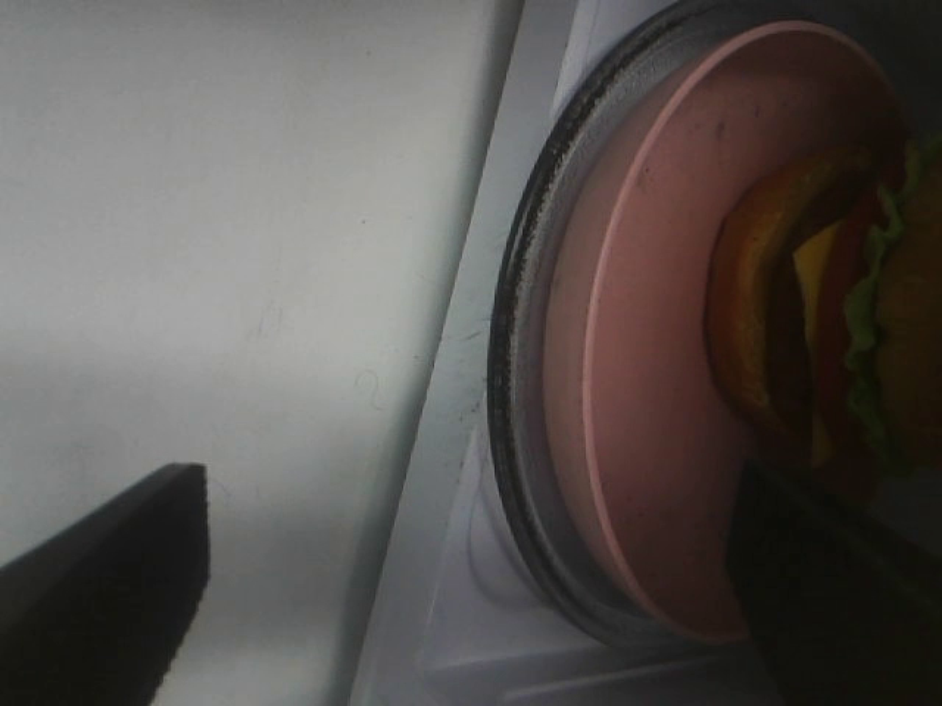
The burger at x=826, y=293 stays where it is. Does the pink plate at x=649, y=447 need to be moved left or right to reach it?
Right

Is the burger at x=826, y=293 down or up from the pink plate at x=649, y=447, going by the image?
Up

